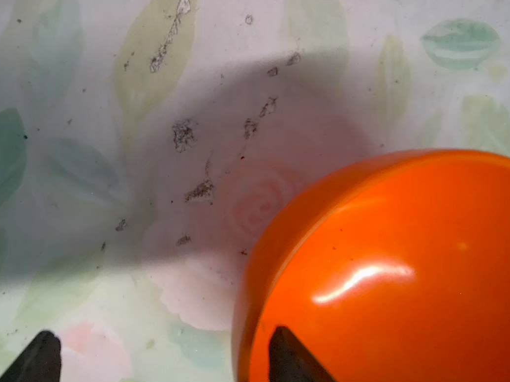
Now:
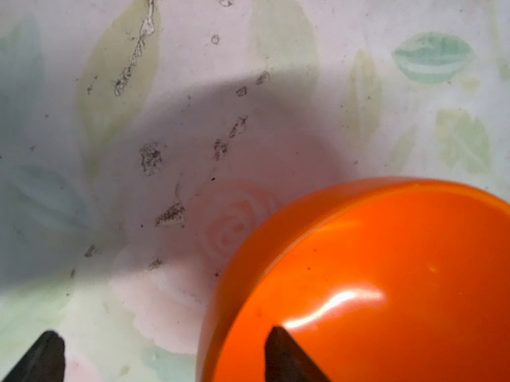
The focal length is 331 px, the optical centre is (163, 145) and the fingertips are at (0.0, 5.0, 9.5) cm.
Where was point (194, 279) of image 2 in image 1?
[221, 256]
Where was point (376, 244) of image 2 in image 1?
[404, 219]
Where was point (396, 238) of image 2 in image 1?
[423, 218]
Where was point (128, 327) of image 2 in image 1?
[155, 302]
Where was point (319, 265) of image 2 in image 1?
[345, 245]
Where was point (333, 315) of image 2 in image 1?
[357, 293]
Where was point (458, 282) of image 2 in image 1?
[486, 259]
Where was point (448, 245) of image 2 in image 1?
[477, 223]
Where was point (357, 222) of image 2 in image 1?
[384, 197]
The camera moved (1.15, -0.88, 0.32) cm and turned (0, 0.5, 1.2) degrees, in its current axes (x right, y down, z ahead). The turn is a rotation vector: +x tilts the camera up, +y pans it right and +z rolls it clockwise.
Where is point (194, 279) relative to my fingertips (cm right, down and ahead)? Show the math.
In image 1: (221, 256)
Lens distortion: small
Corrected for the turn = (221, 256) rotated by (0, -0.5, -1.2) degrees = (220, 255)
Parallax in x = 220 − 194 = 26 px
Pixels from centre = 220 − 163 = 57 px
Depth = (focal length × move right − pixels from centre × move ahead) / parallax = (331 × 1.15 − 57 × 0.32) / 26 = (380.65 − 18.24) / 26 = 362.41 / 26 = 13.9 cm
Right of the camera ≈ 1.3 cm
Down from the camera ≈ 5.3 cm
From the fingertips = (right, down, depth) − fingertips = (1.3, 5.3, 13.9) − (0.0, 5.0, 9.5) = (1.3, 0.3, 4.4) cm
Between the fingers? no
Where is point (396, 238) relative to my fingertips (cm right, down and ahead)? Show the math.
In image 1: (423, 218)
Lens distortion: small
Corrected for the turn = (423, 218) rotated by (0, -0.5, -1.2) degrees = (420, 212)
Parallax in y = 212 − 238 = -26 px
Pixels from centre = 212 − 145 = 67 px
Depth = (focal length × move down − pixels from centre × move ahead) / parallax = (331 × (-0.88) − 67 × 0.32) / (-26) = (-291.28 − 21.44) / (-26) = -312.72 / (-26) = 12.0 cm
Right of the camera ≈ 8.5 cm
Down from the camera ≈ 3.2 cm
From the fingertips = (right, down, depth) − fingertips = (8.5, 3.2, 12.0) − (0.0, 5.0, 9.5) = (8.5, -1.8, 2.5) cm
Between the fingers? no
